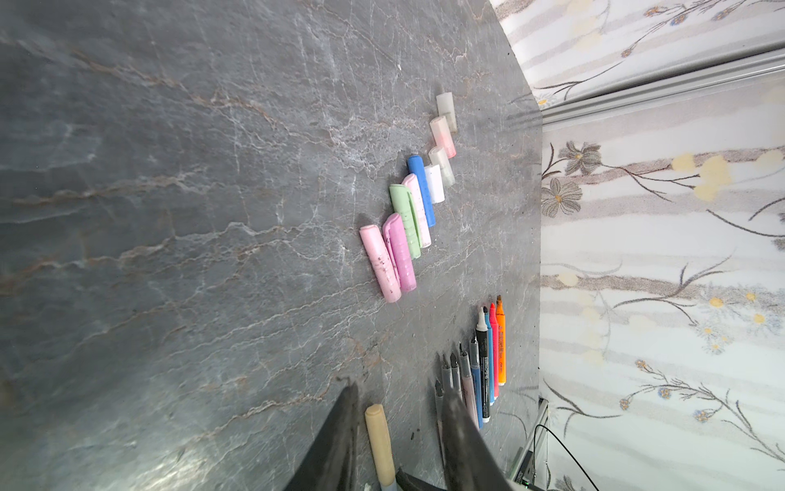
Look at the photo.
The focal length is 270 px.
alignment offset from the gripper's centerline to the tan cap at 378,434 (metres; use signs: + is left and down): (+0.014, +0.104)
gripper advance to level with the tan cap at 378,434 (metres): 0.049
